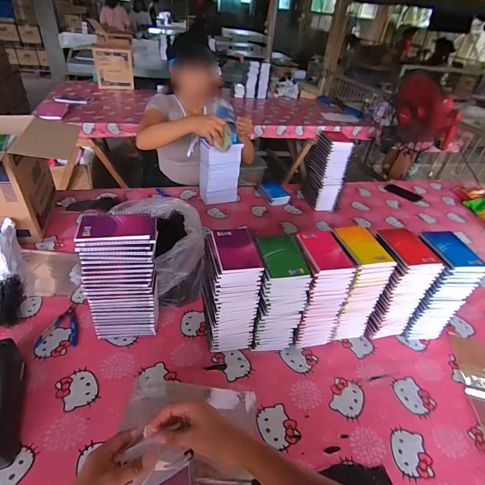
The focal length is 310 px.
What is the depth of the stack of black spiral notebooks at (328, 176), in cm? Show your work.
Edge pixels: (337, 132), (315, 210)
Physical size across the line of sight ≈ 32.9 cm
Apparent size = √((337 - 315)² + (210 - 132)²) = 81 px
Depth = focal length · physical size / apparent size = 310 · 32.9 / 81 = 125.9 cm
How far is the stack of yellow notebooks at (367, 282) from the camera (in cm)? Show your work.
Edge pixels: (357, 225), (356, 338)
Physical size across the line of sight ≈ 27.5 cm
Apparent size = √((357 - 356)² + (338 - 225)²) = 113 px
Depth = focal length · physical size / apparent size = 310 · 27.5 / 113 = 75.4 cm
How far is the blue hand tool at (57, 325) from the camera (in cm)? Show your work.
Edge pixels: (35, 342), (77, 342)
Physical size across the line of sight ≈ 10.1 cm
Apparent size = 77 - 35 = 42 px
Depth = focal length · physical size / apparent size = 310 · 10.1 / 42 = 74.5 cm
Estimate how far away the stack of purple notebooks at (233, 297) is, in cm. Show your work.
Edge pixels: (236, 228), (229, 350)
Physical size across the line of sight ≈ 27.1 cm
Apparent size = √((236 - 229)² + (350 - 228)²) = 122 px
Depth = focal length · physical size / apparent size = 310 · 27.1 / 122 = 68.9 cm
